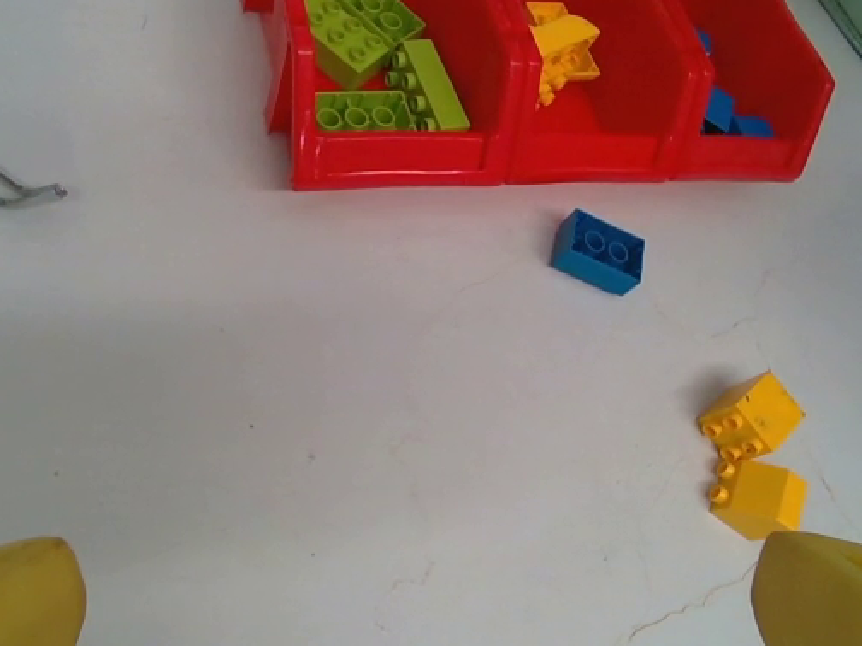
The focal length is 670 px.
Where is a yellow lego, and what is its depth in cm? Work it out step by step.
Pixel: (755, 416)
Edge pixels: (716, 447), (785, 393)
Apparent span = √((785 - 716)² + (447 - 393)²) = 88 px
Physical span ≈ 4.8 cm
Distance from the camera = focal length · physical span / apparent span = 670 · 4.8 / 88 = 36.5 cm
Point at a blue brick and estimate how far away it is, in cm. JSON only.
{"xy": [724, 115], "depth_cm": 45.9}
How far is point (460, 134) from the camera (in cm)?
35.2
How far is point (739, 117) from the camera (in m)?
0.472
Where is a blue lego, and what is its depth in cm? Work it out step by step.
Pixel: (596, 252)
Edge pixels: (556, 234), (641, 271)
Apparent span = √((641 - 556)² + (271 - 234)²) = 93 px
Physical span ≈ 5.4 cm
Distance from the camera = focal length · physical span / apparent span = 670 · 5.4 / 93 = 38.9 cm
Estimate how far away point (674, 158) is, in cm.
41.2
